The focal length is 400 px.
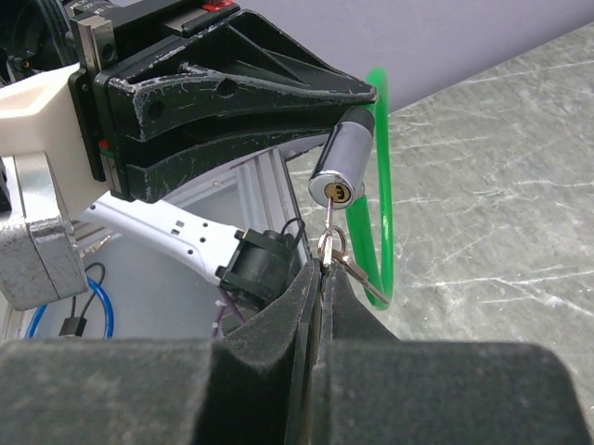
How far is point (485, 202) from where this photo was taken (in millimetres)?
532

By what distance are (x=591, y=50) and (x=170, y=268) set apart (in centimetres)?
77.1

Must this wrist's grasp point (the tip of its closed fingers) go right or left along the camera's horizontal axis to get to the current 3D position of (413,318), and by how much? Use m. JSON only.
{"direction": "right", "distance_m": 0.137}

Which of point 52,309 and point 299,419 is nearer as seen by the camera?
point 299,419

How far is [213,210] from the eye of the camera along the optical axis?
736 millimetres

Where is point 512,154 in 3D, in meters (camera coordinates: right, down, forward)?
(0.313, -0.099, 0.553)

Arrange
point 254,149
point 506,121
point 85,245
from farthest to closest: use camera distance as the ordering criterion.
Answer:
point 85,245 > point 506,121 > point 254,149

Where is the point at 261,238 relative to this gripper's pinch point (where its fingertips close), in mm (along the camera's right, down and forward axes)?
(-50, 0, 320)

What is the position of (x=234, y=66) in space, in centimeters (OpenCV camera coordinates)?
(-3.0, -7.6, 19.9)

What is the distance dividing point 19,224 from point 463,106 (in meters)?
0.65

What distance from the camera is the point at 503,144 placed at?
0.57 m

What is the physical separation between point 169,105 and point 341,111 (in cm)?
8.7

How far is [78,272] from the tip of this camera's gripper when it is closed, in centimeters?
8.6

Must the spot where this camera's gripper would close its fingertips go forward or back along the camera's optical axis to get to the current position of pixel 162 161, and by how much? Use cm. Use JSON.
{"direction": "forward", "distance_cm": 3.0}

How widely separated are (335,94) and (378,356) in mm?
182

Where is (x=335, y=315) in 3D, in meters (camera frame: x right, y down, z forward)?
(0.009, 0.021, 0.092)

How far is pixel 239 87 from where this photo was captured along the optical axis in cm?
17.7

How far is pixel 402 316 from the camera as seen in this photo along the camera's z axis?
1.648ft

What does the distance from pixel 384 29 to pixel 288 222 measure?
330 millimetres

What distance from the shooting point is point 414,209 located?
0.57 meters

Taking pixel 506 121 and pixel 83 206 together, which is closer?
pixel 83 206

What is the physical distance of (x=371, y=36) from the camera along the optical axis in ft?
1.98

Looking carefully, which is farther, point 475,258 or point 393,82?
point 393,82

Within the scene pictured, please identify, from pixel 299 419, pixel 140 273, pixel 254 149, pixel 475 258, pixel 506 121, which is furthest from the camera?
pixel 140 273

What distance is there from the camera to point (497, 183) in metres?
0.54

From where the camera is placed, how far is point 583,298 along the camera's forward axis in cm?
42.5

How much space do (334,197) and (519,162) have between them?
0.48m
